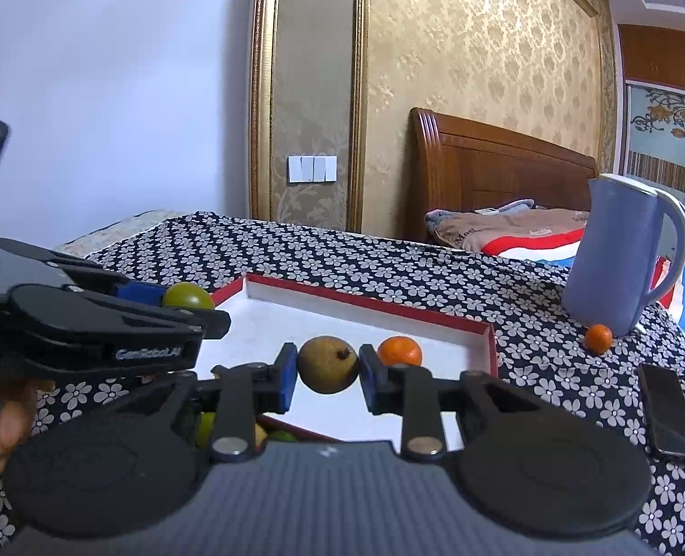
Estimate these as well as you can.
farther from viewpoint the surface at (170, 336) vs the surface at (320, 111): the surface at (320, 111)
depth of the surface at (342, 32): 36.8 inches
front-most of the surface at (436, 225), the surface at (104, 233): the surface at (104, 233)
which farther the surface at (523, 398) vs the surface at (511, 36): the surface at (511, 36)
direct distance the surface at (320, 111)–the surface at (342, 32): 12.7 inches
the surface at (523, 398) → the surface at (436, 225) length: 45.4 inches
